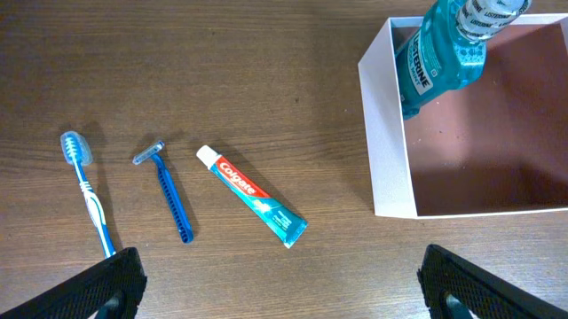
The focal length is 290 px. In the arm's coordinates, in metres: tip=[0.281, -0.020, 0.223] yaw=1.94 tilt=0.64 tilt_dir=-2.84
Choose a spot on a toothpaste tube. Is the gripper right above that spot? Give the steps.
Toothpaste tube: at (282, 221)
Going straight down, the gripper lands at: (273, 229)
Offset right in the picture ~ 0.010 m
Offset up in the picture ~ 0.009 m
Picture right, in the arm's axes = (cos(yaw), sin(yaw)) = (cos(1.94), sin(1.94)) = (-0.361, 0.933)
Picture up, in the arm's axes = (-sin(yaw), cos(yaw)) = (-0.933, -0.361)
Move = offset right * picture right + offset up * picture up = 0.010 * (-0.361, 0.933) + 0.009 * (-0.933, -0.361) = (-0.012, 0.006) m
Target = tip + move = (0.281, -0.020) + (-0.012, 0.006) = (0.269, -0.014) m
Length of the move = sqrt((-0.012)**2 + 0.006**2) = 0.013 m
Lined up (within 0.02 m)? 0.013 < 0.02, so yes
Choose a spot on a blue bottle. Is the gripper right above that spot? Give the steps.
Blue bottle: at (440, 58)
Going straight down, the gripper lands at: (273, 229)
Offset right in the picture ~ 0.135 m
Offset up in the picture ~ 0.144 m
Picture right, in the arm's axes = (cos(yaw), sin(yaw)) = (cos(1.94), sin(1.94)) = (-0.361, 0.933)
Picture up, in the arm's axes = (-sin(yaw), cos(yaw)) = (-0.933, -0.361)
Move = offset right * picture right + offset up * picture up = 0.135 * (-0.361, 0.933) + 0.144 * (-0.933, -0.361) = (-0.183, 0.074) m
Target = tip + move = (0.281, -0.020) + (-0.183, 0.074) = (0.098, 0.054) m
Length of the move = sqrt((-0.183)**2 + 0.074**2) = 0.197 m
Lined up (within 0.02 m)? 0.197 >= 0.02, so no
